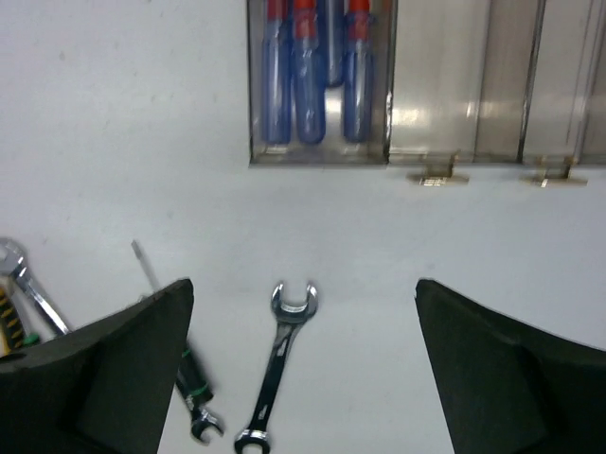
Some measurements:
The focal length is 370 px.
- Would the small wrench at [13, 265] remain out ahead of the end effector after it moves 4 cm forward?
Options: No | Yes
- Yes
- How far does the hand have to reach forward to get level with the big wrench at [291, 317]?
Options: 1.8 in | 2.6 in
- 2.6 in
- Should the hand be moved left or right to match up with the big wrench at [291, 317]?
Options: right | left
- left
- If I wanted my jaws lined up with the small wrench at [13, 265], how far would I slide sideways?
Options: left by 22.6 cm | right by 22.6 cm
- left by 22.6 cm
